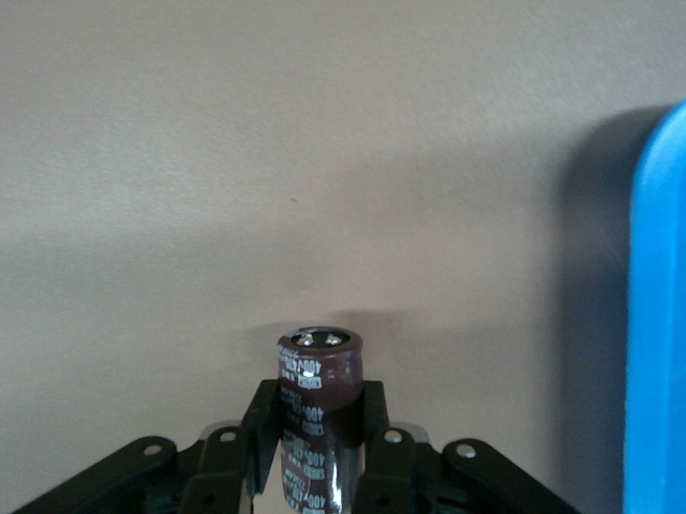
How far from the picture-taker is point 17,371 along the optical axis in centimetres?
19.5

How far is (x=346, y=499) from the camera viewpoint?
148 mm

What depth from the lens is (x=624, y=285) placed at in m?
0.174

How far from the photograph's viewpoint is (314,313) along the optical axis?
0.183 metres

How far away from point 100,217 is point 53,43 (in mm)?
72

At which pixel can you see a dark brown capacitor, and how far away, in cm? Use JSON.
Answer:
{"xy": [318, 369], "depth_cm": 13.7}

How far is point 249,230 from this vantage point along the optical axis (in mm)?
177

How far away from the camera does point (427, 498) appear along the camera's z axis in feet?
0.348

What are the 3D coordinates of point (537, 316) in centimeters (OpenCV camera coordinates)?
(8.2, 2.4, 17.8)

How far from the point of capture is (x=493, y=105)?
0.164 metres

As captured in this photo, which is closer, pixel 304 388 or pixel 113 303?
pixel 304 388

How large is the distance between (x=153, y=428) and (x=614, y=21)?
0.858ft

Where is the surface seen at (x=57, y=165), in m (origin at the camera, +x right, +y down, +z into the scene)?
(-0.124, -0.041, 0.176)

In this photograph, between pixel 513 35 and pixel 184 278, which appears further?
pixel 184 278

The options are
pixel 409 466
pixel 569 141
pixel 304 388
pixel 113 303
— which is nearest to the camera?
pixel 409 466

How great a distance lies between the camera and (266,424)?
134 millimetres

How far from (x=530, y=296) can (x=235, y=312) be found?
0.128 m

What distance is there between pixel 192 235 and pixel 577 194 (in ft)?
0.530
